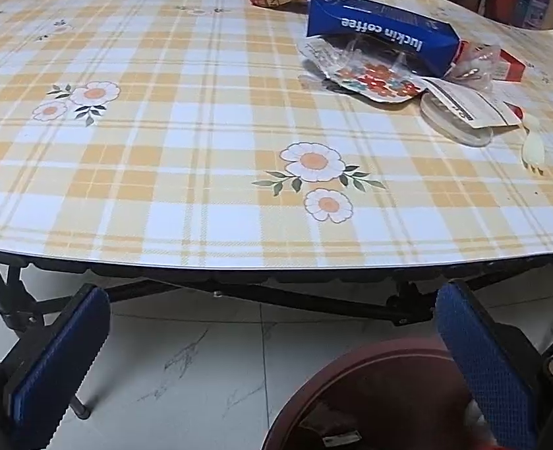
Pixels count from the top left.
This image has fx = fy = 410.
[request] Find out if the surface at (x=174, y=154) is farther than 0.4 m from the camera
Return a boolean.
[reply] False
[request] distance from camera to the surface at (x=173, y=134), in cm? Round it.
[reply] 25 cm.
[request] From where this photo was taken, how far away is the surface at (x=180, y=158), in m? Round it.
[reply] 0.23 m.
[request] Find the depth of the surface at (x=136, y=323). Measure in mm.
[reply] 684 mm.
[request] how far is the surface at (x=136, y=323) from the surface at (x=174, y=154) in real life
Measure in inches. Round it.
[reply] 21 in.
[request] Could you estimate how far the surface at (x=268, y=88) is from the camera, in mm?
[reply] 308 mm.
